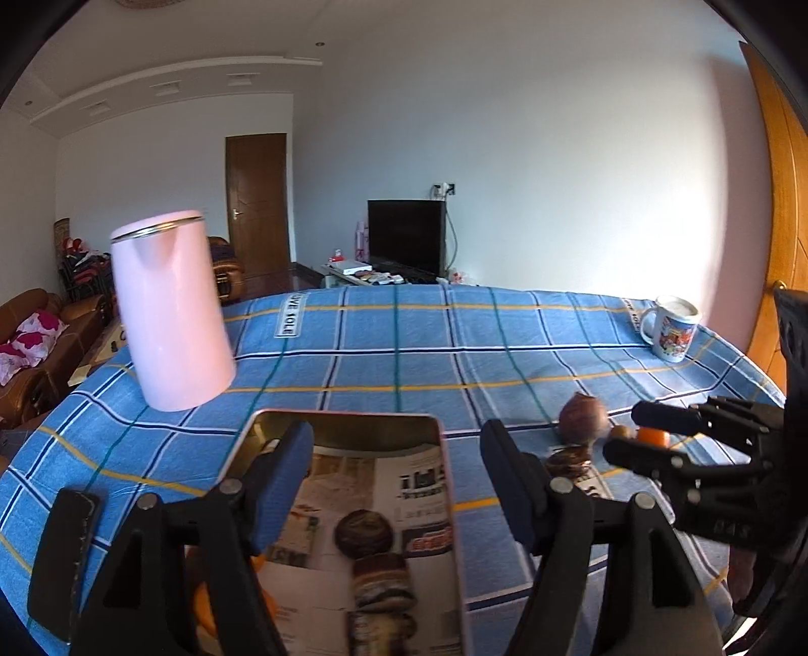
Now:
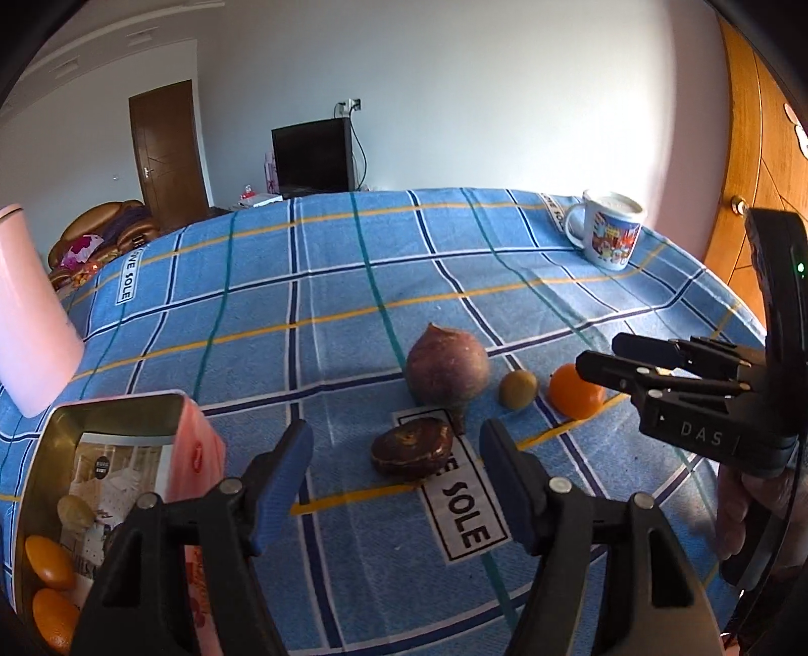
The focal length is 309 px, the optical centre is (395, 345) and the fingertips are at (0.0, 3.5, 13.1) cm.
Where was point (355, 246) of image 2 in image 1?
[497, 332]
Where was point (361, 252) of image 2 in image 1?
[501, 338]
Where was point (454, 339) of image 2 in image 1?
[594, 400]
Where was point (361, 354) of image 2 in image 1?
[520, 411]
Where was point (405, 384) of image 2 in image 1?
[552, 431]
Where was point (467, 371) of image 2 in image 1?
[599, 419]
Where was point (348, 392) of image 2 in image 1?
[519, 433]
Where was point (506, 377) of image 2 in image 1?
[612, 429]
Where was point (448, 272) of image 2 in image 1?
[563, 360]
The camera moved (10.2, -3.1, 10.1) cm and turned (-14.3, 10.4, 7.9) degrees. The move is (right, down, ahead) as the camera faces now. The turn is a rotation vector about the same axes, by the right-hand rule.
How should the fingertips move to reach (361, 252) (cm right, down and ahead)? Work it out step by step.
In image 1: (501, 338)
Lens distortion: too large to triangulate
Depth ≈ 32.8 cm
Right of the camera ≈ -3.7 cm
Down from the camera ≈ -10.3 cm
Offset = (right, down, depth) − fingertips = (-3.7, -10.3, 32.8) − (0.0, 3.5, 13.1) = (-3.7, -13.8, 19.7) cm
Between the fingers? no
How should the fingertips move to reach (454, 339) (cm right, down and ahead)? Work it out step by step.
In image 1: (594, 400)
Lens distortion: too large to triangulate
Depth ≈ 16.4 cm
Right of the camera = (x − centre x) × depth ÷ focal length = (454 − 395) × 16.4 ÷ 309 = 3.1 cm
Down from the camera = (y − centre y) × depth ÷ focal length = (339 − 345) × 16.4 ÷ 309 = -0.3 cm
Offset = (right, down, depth) − fingertips = (3.1, -0.3, 16.4) − (0.0, 3.5, 13.1) = (3.1, -3.8, 3.3) cm
Between the fingers? no
